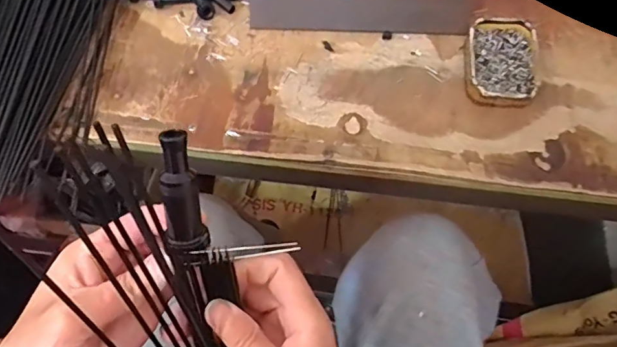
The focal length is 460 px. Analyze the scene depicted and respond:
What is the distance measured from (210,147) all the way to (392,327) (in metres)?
0.23

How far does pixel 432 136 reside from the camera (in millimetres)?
412

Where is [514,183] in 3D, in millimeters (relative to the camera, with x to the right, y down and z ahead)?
(172, 8, 384)

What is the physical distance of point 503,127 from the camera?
41.0 cm

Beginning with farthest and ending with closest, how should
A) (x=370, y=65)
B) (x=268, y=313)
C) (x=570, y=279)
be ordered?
(x=570, y=279) → (x=370, y=65) → (x=268, y=313)

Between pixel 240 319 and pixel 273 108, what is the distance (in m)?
0.22

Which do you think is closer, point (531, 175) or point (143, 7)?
point (531, 175)

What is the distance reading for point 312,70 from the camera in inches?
17.74

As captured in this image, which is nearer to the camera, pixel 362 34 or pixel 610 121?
pixel 610 121

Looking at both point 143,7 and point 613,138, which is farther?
point 143,7

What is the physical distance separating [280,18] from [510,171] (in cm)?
26.7

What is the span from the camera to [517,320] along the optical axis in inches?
33.45

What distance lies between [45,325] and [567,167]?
0.39 meters

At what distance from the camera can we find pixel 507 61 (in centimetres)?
43.1

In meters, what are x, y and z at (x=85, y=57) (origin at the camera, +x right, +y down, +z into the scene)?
(-0.216, -0.112, 0.449)

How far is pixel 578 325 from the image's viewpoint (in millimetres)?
804

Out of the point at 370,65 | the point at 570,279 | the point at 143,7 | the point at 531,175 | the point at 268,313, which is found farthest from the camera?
the point at 570,279

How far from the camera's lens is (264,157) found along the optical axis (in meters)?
0.41

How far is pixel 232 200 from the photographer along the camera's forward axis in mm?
1132

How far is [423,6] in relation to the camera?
0.46m

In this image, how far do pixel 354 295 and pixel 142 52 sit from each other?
32.7cm

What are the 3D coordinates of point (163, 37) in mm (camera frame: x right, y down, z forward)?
(-148, -139, 474)

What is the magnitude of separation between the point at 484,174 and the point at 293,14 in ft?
0.81
